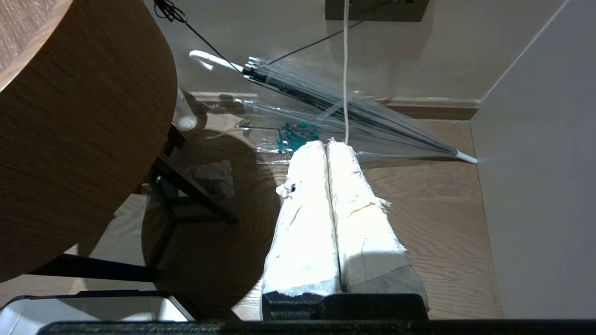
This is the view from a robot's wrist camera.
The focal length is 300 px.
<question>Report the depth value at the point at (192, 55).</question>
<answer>about 0.653m</answer>
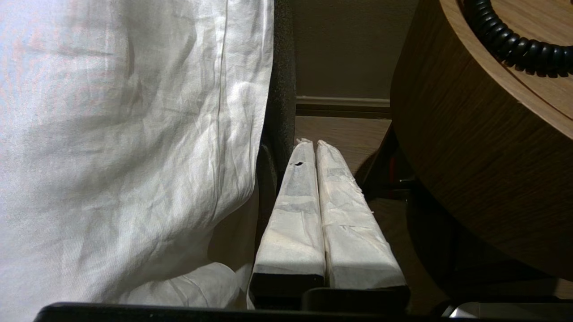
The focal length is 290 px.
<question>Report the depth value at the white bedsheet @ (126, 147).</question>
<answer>about 0.153m</answer>
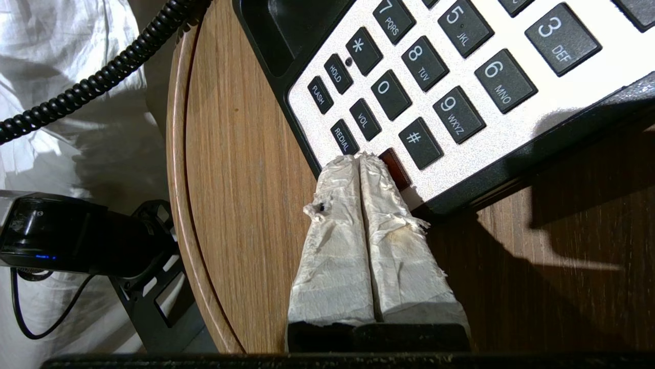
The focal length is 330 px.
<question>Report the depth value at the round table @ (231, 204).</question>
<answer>about 0.236m</answer>
